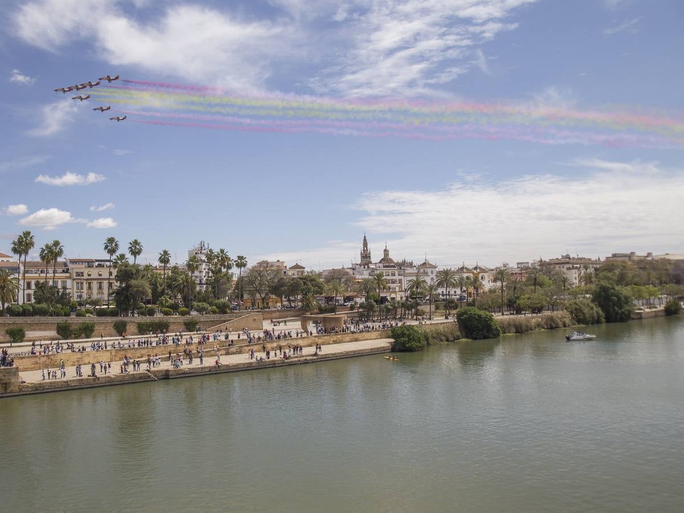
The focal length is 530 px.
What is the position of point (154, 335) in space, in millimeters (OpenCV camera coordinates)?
(-20374, 8592, 56810)

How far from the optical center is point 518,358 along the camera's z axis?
51.6 meters

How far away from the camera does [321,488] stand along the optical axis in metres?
22.3

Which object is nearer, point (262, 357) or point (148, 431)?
point (148, 431)

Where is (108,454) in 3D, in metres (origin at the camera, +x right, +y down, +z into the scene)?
(-11.65, 9.87, 26.07)

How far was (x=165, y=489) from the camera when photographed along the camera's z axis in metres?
22.1

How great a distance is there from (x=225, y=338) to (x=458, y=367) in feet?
77.8

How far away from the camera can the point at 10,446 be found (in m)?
26.8

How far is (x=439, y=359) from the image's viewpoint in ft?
172

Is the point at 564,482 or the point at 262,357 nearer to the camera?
the point at 564,482

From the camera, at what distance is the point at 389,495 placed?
849 inches

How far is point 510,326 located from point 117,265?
5270cm

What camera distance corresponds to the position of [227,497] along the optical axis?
21.3m

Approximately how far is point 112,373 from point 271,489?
953 inches

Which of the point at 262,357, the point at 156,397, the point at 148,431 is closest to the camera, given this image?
the point at 148,431

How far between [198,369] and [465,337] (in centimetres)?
3562

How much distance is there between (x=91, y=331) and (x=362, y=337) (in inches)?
1138

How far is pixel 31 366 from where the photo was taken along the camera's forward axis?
135 ft

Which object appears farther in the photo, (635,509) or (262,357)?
(262,357)

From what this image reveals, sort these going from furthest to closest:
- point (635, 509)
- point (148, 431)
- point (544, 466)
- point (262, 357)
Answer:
point (262, 357) → point (148, 431) → point (544, 466) → point (635, 509)

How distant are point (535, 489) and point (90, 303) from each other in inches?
2837

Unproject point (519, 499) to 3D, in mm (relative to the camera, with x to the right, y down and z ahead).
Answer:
(7036, 9658, 21247)

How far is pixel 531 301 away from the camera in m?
80.7
